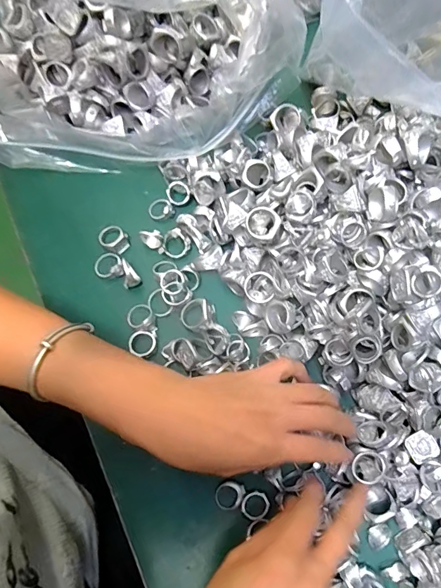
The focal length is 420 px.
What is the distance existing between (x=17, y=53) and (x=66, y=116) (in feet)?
0.284

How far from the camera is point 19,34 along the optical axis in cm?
44.3

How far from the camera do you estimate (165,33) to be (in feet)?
1.308

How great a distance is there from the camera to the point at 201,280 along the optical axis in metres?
0.373

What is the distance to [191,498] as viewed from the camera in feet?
1.044

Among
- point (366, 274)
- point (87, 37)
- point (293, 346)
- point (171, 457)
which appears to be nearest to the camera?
point (171, 457)

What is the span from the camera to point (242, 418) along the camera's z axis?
25.0 centimetres

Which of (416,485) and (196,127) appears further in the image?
(196,127)

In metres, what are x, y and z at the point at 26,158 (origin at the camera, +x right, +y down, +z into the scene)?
(-0.168, -0.117, 0.410)

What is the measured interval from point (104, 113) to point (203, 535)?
37.9cm

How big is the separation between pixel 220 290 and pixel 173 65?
0.707 ft

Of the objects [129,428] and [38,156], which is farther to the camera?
[38,156]

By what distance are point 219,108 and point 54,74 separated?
6.31 inches

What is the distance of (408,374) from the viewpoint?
0.281 metres

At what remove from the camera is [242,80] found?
13.71 inches

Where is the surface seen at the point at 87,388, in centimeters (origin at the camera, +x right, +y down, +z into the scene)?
(-8.2, 6.2, 27.3)

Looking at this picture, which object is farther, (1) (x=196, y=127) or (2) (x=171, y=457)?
(1) (x=196, y=127)

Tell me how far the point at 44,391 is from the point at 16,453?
0.531 feet

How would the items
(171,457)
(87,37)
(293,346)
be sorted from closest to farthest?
1. (171,457)
2. (293,346)
3. (87,37)

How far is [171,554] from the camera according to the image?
11.97 inches

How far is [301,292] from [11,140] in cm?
29.7

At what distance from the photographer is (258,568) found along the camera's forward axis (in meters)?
0.218

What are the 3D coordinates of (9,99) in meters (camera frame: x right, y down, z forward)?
(-0.178, -0.166, 0.408)
